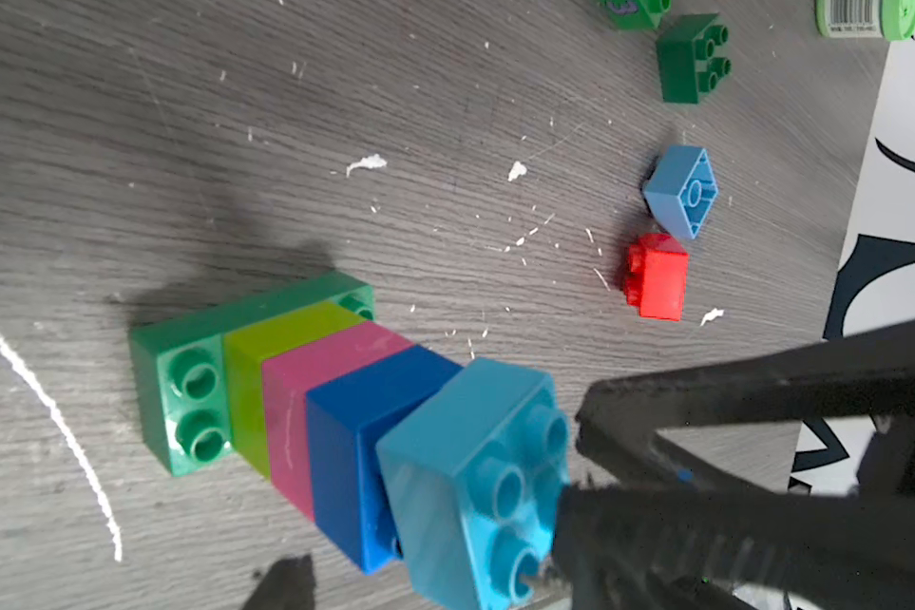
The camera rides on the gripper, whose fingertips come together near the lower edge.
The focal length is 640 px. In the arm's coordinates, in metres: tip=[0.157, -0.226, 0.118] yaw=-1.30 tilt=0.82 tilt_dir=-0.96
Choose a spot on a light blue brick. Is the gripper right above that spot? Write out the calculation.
Light blue brick: pixel (682, 187)
Where the gripper would land: (187, 402)
Offset right in the picture: about 0.244 m
Offset up in the picture: about 0.022 m
Picture right, in the arm's axes = (cos(yaw), sin(yaw)) = (cos(-1.30), sin(-1.30)) = (0.267, -0.964)
Picture up, in the arm's axes = (-sin(yaw), cos(yaw)) = (0.964, 0.267)
Move = offset right * picture right + offset up * picture up = 0.244 * (0.267, -0.964) + 0.022 * (0.964, 0.267) = (0.086, -0.229) m
Target = tip + move = (0.157, -0.226) + (0.086, -0.229) = (0.243, -0.455) m
Distance to move = sqrt(0.086^2 + (-0.229)^2) = 0.245 m
Lined up (within 0.02 m)? 0.245 >= 0.02, so no
